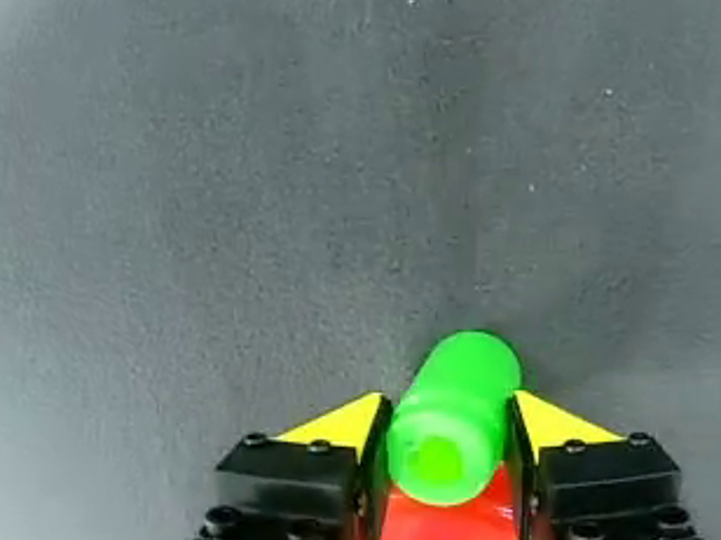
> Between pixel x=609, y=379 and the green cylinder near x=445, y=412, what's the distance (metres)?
0.066
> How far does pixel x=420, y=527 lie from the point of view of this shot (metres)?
0.122
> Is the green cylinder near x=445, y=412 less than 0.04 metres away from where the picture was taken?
Nope.
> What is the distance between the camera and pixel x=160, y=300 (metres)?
0.157
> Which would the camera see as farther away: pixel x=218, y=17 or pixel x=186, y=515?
pixel x=186, y=515
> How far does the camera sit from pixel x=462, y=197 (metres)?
0.131
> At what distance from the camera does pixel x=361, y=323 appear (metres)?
0.142
